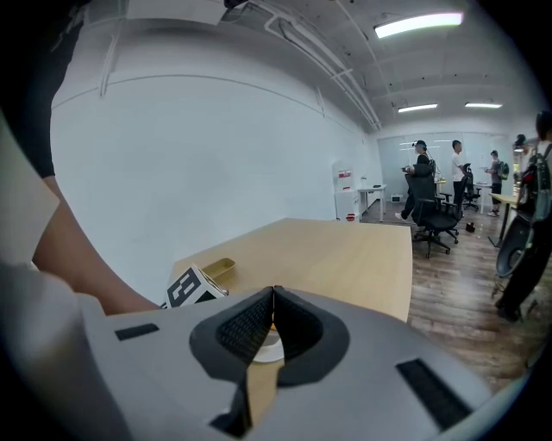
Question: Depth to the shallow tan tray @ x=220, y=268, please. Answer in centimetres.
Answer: Looks like 52.8 cm.

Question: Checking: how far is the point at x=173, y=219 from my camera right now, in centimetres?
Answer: Roughly 67.5 cm from the viewpoint.

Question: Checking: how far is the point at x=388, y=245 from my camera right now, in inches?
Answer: The camera is 17.3 in from the point at x=388, y=245.

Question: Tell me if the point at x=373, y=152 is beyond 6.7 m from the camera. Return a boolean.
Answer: false

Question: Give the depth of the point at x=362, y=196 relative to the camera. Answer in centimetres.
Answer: Roughly 284.8 cm from the viewpoint.

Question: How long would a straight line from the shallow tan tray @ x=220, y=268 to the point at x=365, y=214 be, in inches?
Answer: 138.7 in

